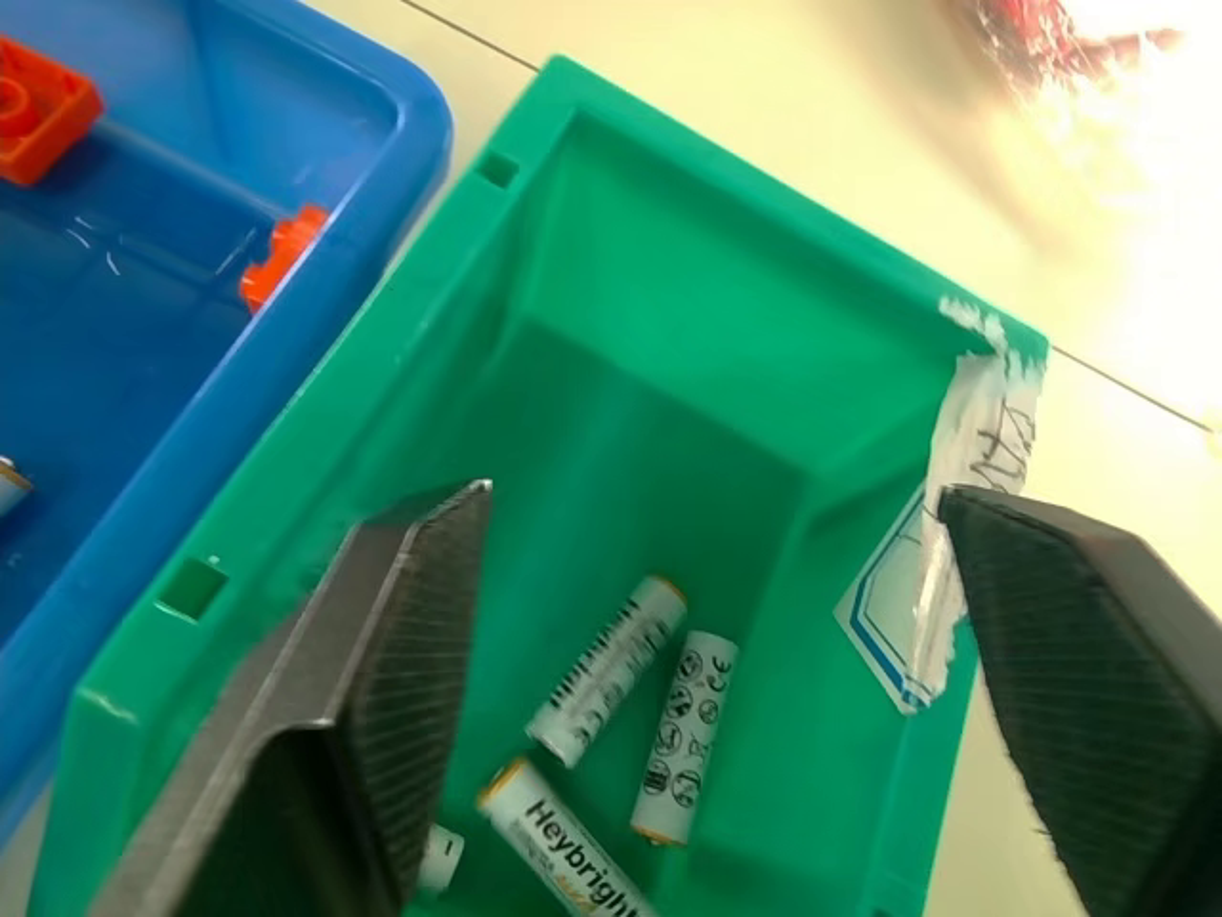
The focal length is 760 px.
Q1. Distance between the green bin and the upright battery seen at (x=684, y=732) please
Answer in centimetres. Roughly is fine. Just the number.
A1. 10

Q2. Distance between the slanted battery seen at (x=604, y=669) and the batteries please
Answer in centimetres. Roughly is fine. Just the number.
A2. 4

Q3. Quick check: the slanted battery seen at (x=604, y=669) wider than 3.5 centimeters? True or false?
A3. false

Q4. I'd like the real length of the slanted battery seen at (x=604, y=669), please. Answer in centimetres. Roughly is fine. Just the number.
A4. 5

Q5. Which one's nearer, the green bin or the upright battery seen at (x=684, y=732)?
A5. upright battery

